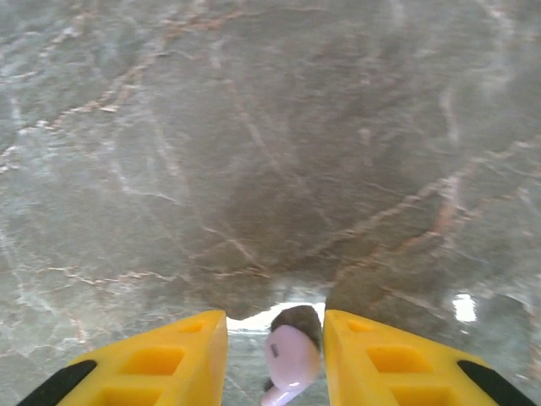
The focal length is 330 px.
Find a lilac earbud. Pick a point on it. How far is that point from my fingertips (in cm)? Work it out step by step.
Where the fingertips would meet: pixel (275, 324), depth ≈ 9.3 cm
Lilac earbud: pixel (293, 355), depth ≈ 9.0 cm
Forward = object depth - fingertip depth = 9.0 - 9.3 = -0.3 cm
Right of the fingertips ≈ 0.5 cm
Down from the fingertips ≈ 0.7 cm
Total distance = √(forward² + right² + down²) = √((-0.3)² + 0.5² + 0.7²) = 0.9 cm
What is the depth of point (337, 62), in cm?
7.2
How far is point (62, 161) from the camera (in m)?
0.094
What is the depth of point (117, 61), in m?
0.082
